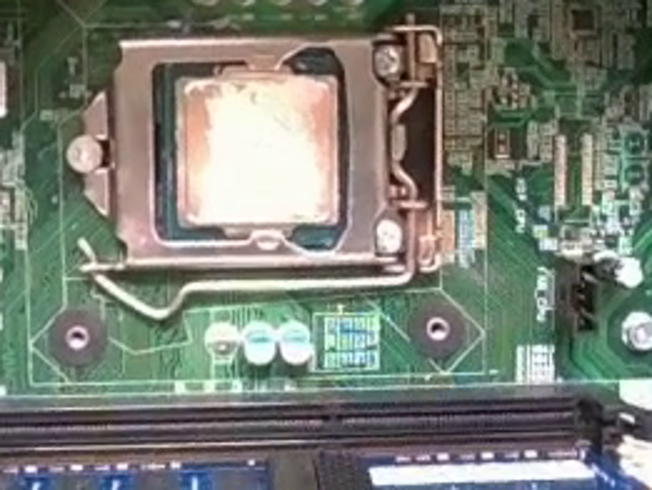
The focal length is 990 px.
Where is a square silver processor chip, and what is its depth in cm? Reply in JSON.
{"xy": [253, 133], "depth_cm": 19.8}
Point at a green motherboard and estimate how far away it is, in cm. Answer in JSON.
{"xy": [253, 83], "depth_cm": 19.7}
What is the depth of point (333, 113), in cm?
19.9
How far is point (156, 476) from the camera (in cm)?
19.2
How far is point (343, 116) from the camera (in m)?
0.199
